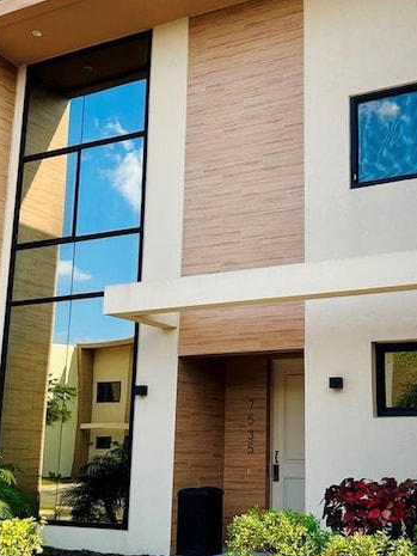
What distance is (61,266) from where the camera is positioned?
38.1ft

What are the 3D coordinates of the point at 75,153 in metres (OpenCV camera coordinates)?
(-2.12, -2.00, 11.93)

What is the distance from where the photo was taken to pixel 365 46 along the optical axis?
9421 mm

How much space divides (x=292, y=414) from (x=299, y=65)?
487 centimetres

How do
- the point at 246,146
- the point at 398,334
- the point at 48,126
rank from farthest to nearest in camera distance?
the point at 48,126 > the point at 246,146 > the point at 398,334

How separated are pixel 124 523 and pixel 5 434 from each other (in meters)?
2.64

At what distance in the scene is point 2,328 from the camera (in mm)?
11894

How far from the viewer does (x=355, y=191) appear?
29.7ft

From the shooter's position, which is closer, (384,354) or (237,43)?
(384,354)

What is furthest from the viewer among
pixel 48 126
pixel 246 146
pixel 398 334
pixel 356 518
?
pixel 48 126

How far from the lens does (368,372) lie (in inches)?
333

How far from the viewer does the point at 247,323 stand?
31.5ft

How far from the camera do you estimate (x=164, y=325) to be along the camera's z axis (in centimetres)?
998

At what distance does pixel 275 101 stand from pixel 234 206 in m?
1.56

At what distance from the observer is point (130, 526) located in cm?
998

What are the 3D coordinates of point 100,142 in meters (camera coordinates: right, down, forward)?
(-1.68, -2.13, 11.66)

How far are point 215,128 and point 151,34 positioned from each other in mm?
2200

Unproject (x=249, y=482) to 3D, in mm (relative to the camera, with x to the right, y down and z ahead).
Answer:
(580, 2880, 10327)

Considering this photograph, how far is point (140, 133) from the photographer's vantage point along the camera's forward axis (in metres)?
11.3

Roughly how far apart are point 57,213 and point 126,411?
3.51 metres

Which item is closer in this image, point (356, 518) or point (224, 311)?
point (356, 518)

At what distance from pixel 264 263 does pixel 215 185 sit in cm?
146

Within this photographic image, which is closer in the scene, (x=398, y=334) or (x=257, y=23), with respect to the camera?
(x=398, y=334)
